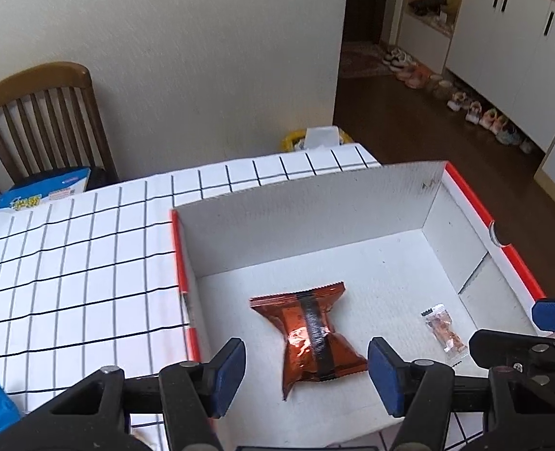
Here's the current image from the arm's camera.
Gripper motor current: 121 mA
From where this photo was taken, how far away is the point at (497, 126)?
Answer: The point at (497, 126) appears at a camera distance of 1.84 m.
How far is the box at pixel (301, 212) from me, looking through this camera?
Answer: Judging by eye, the box at pixel (301, 212) is 0.35 m from the camera.
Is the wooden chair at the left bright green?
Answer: No, it's brown.
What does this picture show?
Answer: A robot's or hand-held gripper reaches over an open white box with red edges, which holds a crumpled reddish-brown packet and a small clear wrapper, on a table with a checked cloth.
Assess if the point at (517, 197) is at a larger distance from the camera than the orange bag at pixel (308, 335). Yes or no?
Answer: Yes
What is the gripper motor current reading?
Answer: 121 mA.
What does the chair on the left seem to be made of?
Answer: Wood.
